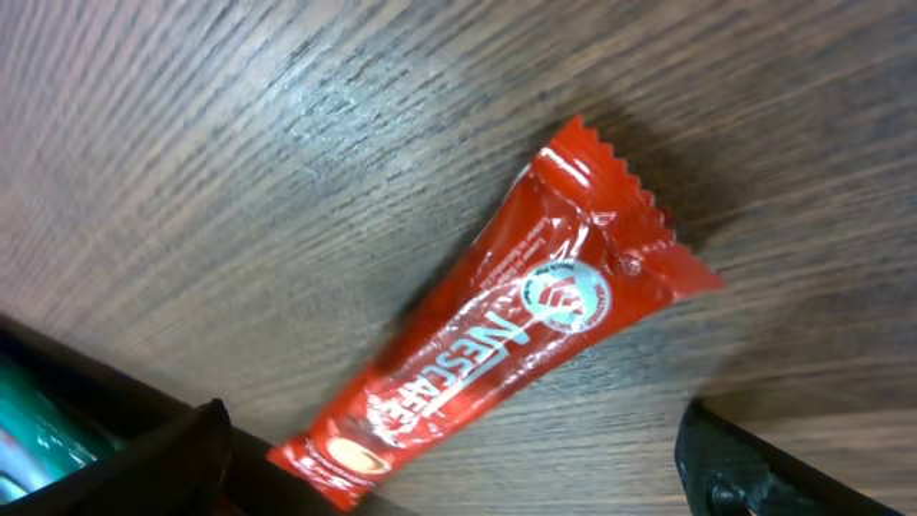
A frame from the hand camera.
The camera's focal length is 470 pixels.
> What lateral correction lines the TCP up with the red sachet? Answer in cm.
right: 2.0 cm
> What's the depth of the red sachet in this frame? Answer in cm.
7.5 cm
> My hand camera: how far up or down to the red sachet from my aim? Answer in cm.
up: 3.9 cm
